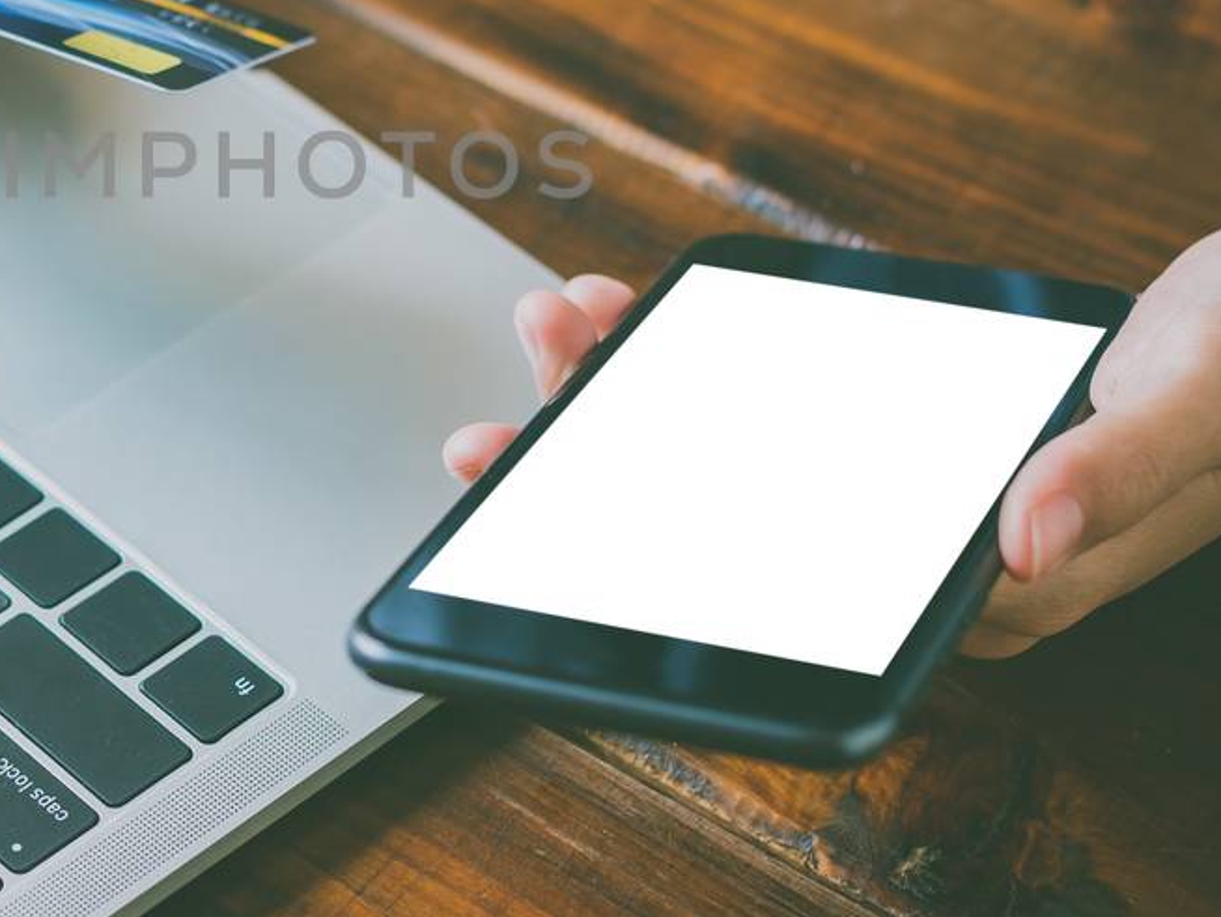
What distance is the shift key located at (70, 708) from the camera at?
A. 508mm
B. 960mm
A
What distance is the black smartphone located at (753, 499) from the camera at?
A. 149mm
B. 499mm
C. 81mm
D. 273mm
B
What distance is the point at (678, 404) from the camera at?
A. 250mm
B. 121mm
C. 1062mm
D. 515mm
D
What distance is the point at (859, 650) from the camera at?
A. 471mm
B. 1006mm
A
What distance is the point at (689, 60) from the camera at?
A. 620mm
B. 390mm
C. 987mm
A
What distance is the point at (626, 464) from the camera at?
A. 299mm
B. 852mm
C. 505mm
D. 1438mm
C
